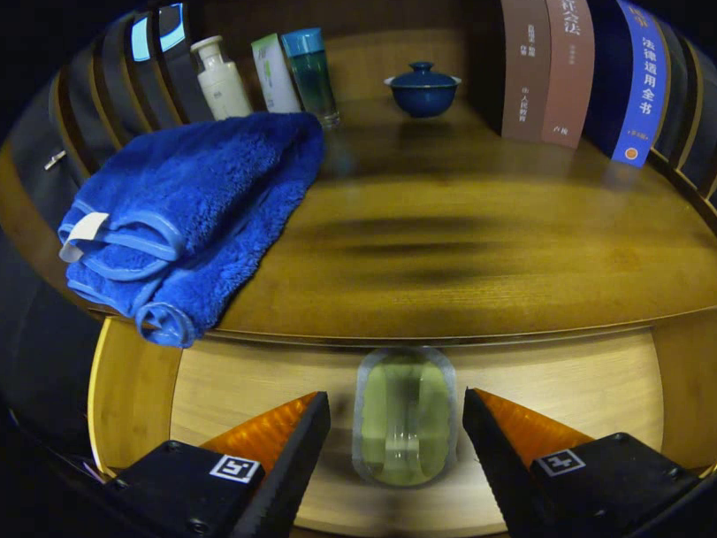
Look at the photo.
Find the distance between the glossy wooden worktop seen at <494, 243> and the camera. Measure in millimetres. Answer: Looks like 130 millimetres.
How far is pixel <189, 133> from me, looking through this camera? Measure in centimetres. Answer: I'd say 16.4 centimetres.
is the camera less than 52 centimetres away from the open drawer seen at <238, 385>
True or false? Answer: true
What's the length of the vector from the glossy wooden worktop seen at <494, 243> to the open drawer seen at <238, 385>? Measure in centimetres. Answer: Estimated: 24.8 centimetres.
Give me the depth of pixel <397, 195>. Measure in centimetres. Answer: Its depth is about 16.8 centimetres.
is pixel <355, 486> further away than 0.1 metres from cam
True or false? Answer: true
